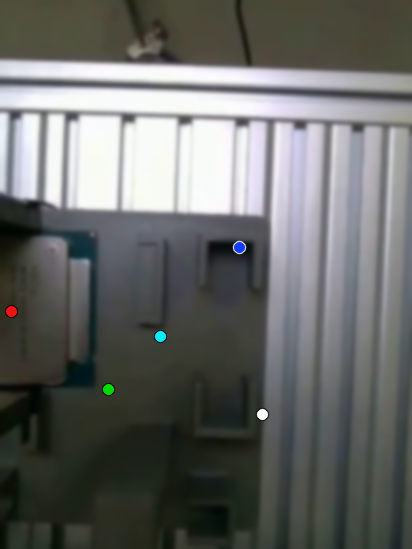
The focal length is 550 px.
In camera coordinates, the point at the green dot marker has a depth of 0.372 meters.
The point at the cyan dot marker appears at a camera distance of 0.371 meters.
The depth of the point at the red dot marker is 0.154 meters.
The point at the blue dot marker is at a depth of 0.363 meters.
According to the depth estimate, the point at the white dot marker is 0.379 meters from the camera.
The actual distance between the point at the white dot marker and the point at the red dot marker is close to 0.259 meters.
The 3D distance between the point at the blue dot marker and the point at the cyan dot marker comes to 0.080 meters.
